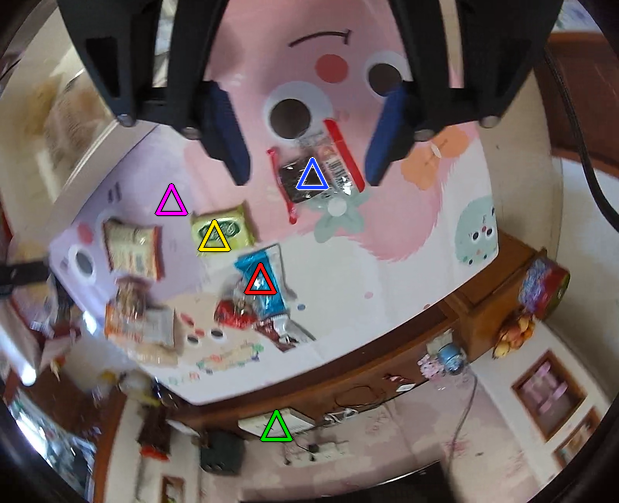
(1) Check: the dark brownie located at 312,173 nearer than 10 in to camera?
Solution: yes
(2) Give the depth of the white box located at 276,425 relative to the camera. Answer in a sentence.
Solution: The scene depth at the white box located at 276,425 is 35.8 in.
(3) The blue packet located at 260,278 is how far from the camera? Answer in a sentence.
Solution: The distance between the lens and the blue packet located at 260,278 is 9.8 in.
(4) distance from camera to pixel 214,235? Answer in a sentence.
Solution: Measured from the camera, pixel 214,235 is 8.9 in away.
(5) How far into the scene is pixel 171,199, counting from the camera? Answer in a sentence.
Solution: The distance from the camera to pixel 171,199 is 8.6 in.
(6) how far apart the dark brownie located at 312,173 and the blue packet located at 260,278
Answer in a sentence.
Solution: Measured point to point, the dark brownie located at 312,173 and the blue packet located at 260,278 are 4.7 in apart.
